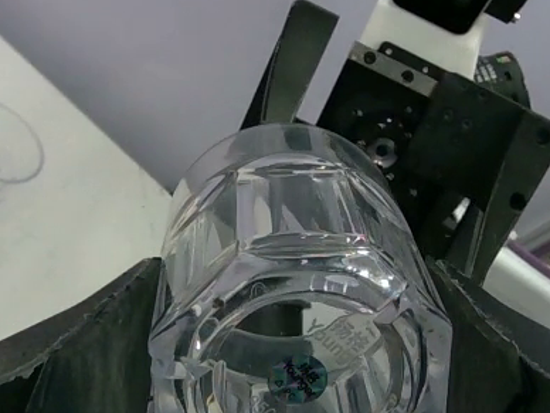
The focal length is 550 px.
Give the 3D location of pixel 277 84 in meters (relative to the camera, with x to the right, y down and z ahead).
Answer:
(0.001, -0.052, 0.238)

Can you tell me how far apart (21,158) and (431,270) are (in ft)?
1.773

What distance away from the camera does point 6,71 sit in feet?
2.075

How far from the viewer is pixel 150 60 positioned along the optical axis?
696 mm

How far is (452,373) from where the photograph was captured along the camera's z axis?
0.351 feet

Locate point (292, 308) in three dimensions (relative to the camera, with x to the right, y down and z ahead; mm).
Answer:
(4, 22, 119)

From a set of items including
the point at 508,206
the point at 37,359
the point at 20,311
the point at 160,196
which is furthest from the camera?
the point at 160,196

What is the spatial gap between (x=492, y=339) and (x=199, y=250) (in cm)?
6.9

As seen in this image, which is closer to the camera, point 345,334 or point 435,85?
point 345,334

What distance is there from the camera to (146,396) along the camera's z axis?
12.0 cm

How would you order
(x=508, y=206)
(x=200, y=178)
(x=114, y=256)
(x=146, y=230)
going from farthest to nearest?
(x=146, y=230) → (x=114, y=256) → (x=508, y=206) → (x=200, y=178)

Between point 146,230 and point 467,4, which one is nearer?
point 467,4

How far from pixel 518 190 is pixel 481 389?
0.168m

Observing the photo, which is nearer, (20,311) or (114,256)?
(20,311)

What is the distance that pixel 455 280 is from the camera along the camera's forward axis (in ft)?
0.389

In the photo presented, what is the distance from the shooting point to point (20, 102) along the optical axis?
62.3 centimetres

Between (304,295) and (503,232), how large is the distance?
0.149 m

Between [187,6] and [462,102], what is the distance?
0.490 metres

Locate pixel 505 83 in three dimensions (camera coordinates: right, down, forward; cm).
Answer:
(13.3, -7.1, 30.8)

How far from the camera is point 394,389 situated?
117mm

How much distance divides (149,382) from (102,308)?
0.075 feet

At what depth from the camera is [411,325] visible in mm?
112

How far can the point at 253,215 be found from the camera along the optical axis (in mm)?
134
